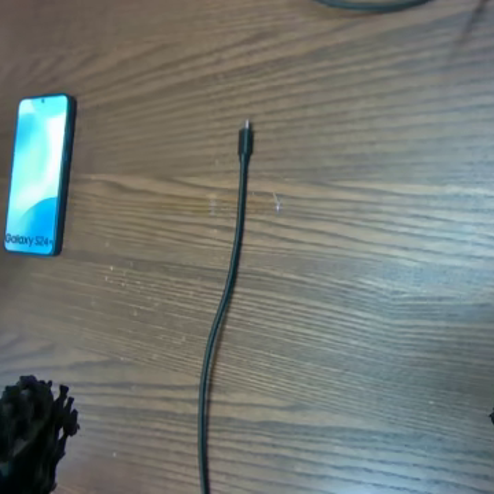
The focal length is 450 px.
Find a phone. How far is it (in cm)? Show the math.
Location: (44, 122)
Opposite edges: (31, 254), (48, 94)
Size in pixels = sqrt((48 - 31)^2 + (254 - 94)^2) = 161 px
Real size ≈ 15.7 cm
Depth = focal length * real size / size in pixels = 450 * 15.7 / 161 = 43.9 cm
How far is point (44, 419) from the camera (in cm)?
8.6
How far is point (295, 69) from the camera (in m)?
0.340
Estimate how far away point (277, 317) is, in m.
0.332
